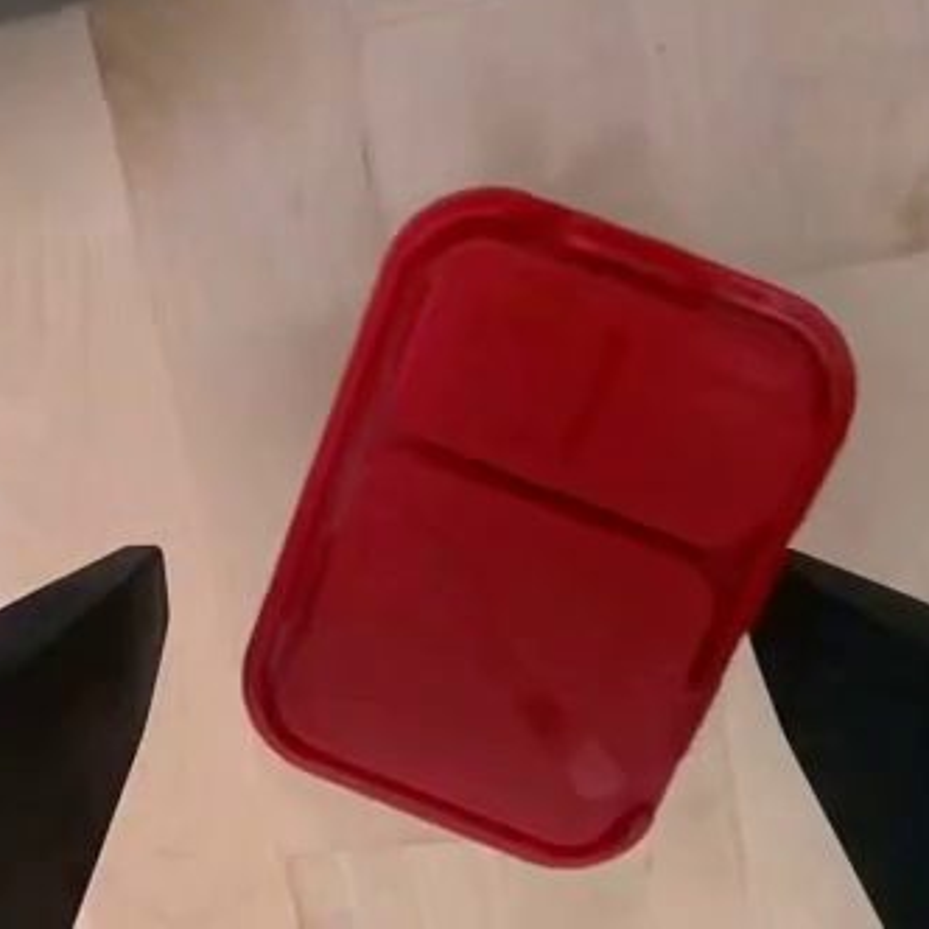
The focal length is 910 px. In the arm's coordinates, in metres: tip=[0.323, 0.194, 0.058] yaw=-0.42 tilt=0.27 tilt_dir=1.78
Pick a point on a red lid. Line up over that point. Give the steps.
Red lid: pixel (558, 527)
Where the gripper would land: (465, 592)
Offset right in the image ≈ 0.010 m
Offset up in the image ≈ 0.011 m
Image right, in the arm's axes = (cos(yaw), sin(yaw)) = (cos(-0.42), sin(-0.42)) = (0.913, -0.408)
Image up, in the arm's axes = (-sin(yaw), cos(yaw)) = (0.408, 0.913)
Move = offset right × image right + offset up × image up = 0.010 × (0.913, -0.408) + 0.011 × (0.408, 0.913) = (0.014, 0.006) m
Goal = tip + move = (0.323, 0.194) + (0.014, 0.006) = (0.337, 0.200) m
Length of the move = √(0.014² + 0.006²) = 0.015 m
Already lined up (within 0.02 m)? 0.015 < 0.02, so yes
